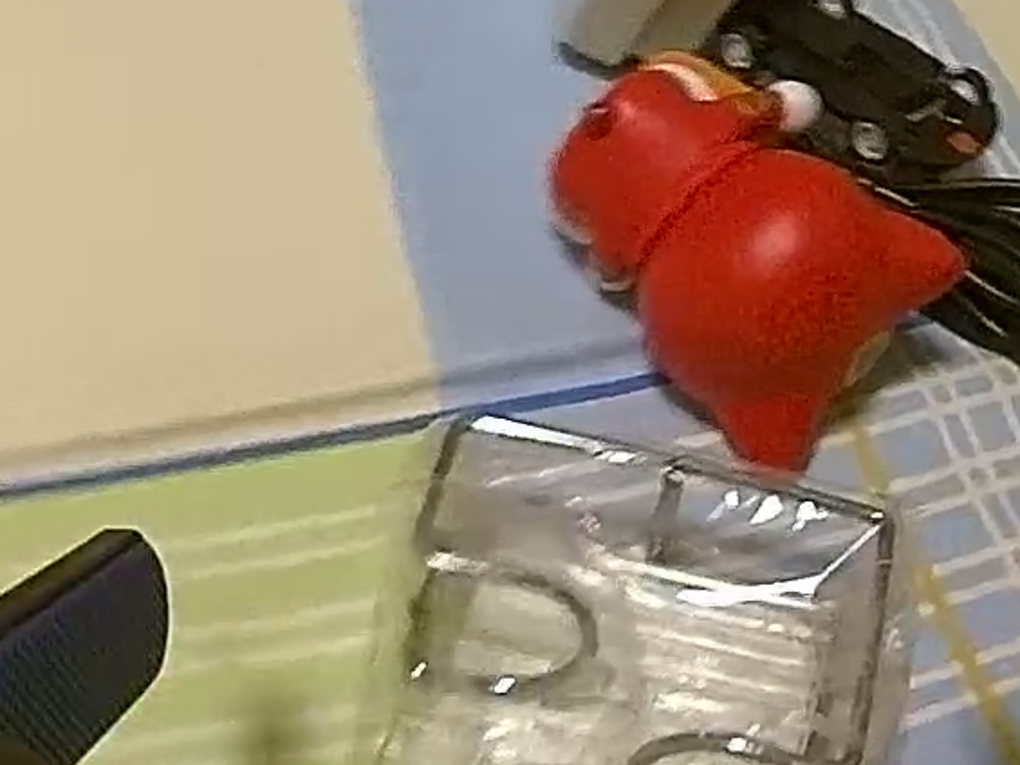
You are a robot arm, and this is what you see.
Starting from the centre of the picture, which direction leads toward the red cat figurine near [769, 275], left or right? Right.
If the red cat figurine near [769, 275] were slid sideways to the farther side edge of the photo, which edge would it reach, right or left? Left.
